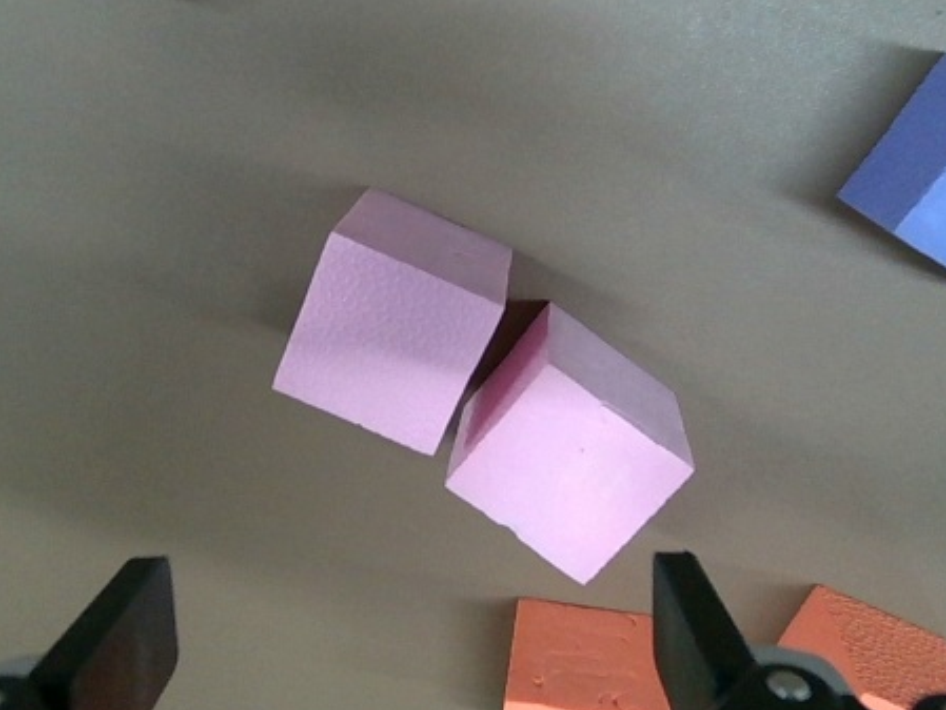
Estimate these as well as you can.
[request] Homework: in the wrist camera image, how far above or below the gripper axis is the orange block near (892, 660) (inches)?
[reply] Down 4.1 inches.
[request] State the gripper-frame displacement from the fingertips to the pink foam cube near (405, 302). Measure in inches.
[reply] Left 0.3 inches, up 1.5 inches, forward 3.8 inches.
[request] Lateral offset, tool tip to the pink block near (574, 454) (inches)?
[reply] Right 1.8 inches.
[request] How far left or right should I steer the arm to line up with the orange block near (892, 660) (inches)?
[reply] Right 6.8 inches.
